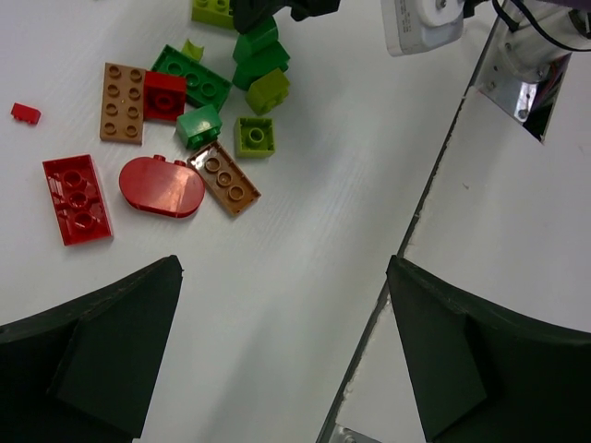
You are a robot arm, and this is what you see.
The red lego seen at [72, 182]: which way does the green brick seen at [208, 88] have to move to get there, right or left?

Left.

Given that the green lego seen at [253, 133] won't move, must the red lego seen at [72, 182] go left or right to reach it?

Right.

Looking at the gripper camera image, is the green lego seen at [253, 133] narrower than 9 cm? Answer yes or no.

Yes.

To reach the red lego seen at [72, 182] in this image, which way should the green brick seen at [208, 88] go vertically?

Down.

